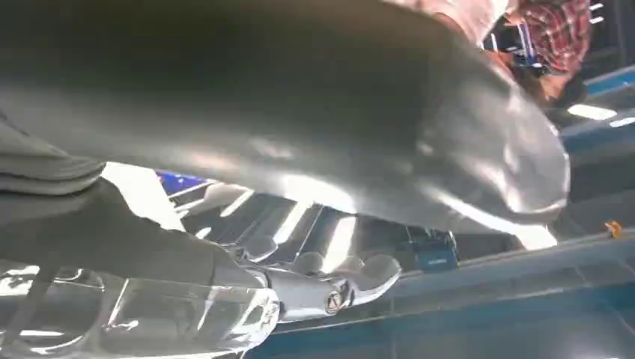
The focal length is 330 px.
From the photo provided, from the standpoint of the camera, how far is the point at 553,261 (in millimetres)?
1827

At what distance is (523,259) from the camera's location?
1.870 meters

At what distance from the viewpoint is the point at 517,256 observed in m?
1.883

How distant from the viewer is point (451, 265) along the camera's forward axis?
1934 mm

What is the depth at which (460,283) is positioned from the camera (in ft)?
6.615
